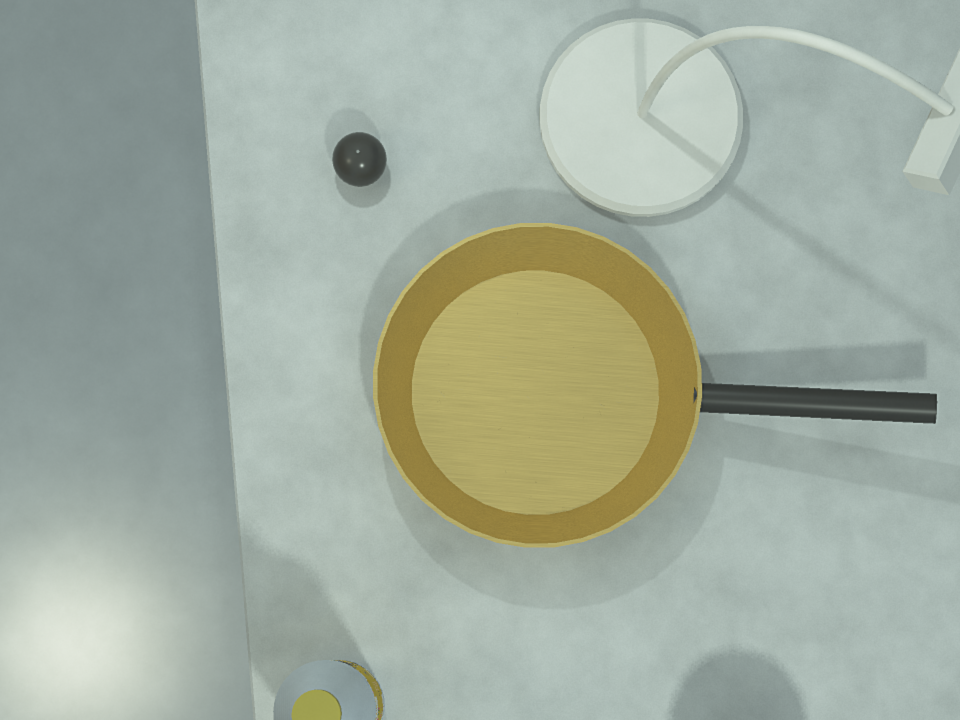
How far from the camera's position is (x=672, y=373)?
50.79 inches

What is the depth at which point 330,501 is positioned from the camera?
129.1 centimetres

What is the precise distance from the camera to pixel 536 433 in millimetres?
1297

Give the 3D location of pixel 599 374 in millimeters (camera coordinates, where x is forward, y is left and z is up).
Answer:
(1305, -90, -11)

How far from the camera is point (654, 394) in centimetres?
130.3

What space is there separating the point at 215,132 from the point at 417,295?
0.211 meters

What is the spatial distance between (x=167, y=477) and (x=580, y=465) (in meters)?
0.991

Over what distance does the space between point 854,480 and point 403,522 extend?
1.110 feet

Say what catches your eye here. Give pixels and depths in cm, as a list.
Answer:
- ball (359,159): 129.4 cm

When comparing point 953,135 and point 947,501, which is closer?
point 953,135

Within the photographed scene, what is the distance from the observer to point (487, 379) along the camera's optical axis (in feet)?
4.278

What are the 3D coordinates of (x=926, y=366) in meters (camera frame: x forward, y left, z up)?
(1.313, -0.338, -0.005)

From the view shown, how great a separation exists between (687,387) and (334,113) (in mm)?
346

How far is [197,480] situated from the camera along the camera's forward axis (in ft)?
7.106

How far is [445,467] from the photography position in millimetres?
1292

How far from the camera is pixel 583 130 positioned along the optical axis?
1323 millimetres

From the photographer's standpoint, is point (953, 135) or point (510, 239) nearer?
point (953, 135)

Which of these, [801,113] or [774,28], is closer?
[774,28]
